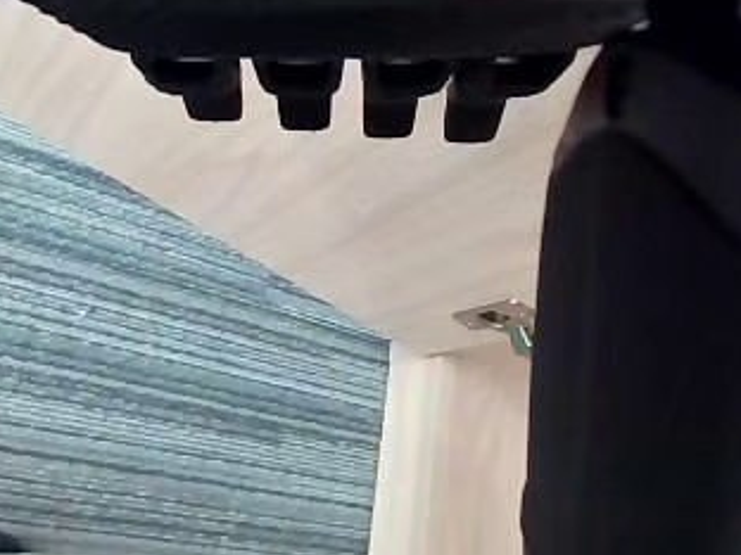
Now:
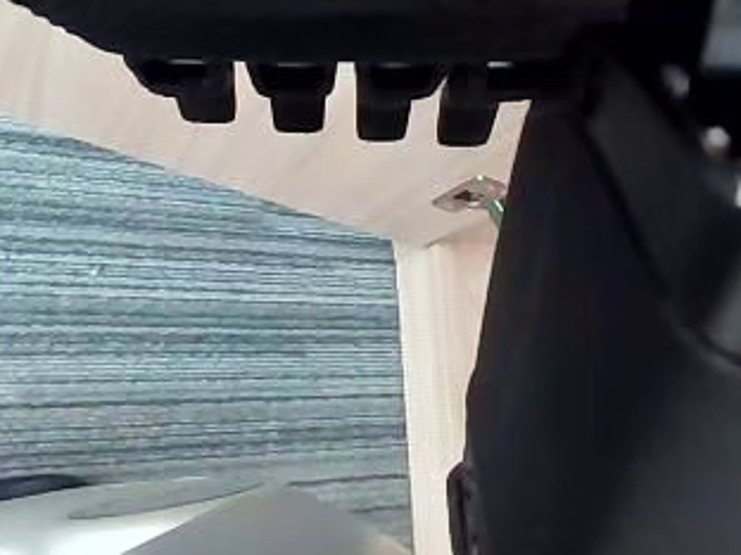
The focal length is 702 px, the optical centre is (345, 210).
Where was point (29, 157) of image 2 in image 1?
[45, 179]
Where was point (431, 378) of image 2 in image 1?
[409, 503]
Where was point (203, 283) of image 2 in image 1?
[192, 347]
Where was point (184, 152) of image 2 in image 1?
[211, 212]
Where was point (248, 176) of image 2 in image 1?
[268, 248]
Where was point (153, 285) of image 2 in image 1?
[140, 339]
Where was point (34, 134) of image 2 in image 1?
[56, 156]
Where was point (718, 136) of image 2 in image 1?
on the gripper
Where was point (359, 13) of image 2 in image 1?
on the gripper
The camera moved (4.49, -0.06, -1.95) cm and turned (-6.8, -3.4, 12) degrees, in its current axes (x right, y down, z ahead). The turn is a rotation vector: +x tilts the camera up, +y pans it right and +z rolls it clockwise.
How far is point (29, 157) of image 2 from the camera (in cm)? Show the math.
In image 1: (45, 179)
Lens distortion: small
Without the rotation = (45, 179) rotated by (6.8, 3.4, -12) degrees = (82, 155)
Shift in x = 82 − 29 = 53 px
Pixels from centre = 82 − 345 = -263 px
Depth = (focal length × move right − pixels from centre × move ahead) ÷ shift = (702 × 4.49 − (-263) × (-1.95)) ÷ 53 = (3151.98 − 512.85) ÷ 53 = 2639.13 ÷ 53 = 49.8 cm
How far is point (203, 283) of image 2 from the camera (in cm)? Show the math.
In image 1: (192, 347)
Lens distortion: small
Without the rotation = (192, 347) rotated by (6.8, 3.4, -12) degrees = (259, 285)
Shift in x = 259 − 203 = 56 px
Pixels from centre = 259 − 345 = -86 px
Depth = (focal length × move right − pixels from centre × move ahead) ÷ shift = (702 × 4.49 − (-86) × (-1.95)) ÷ 56 = (3151.98 − 167.7) ÷ 56 = 2984.28 ÷ 56 = 53.3 cm
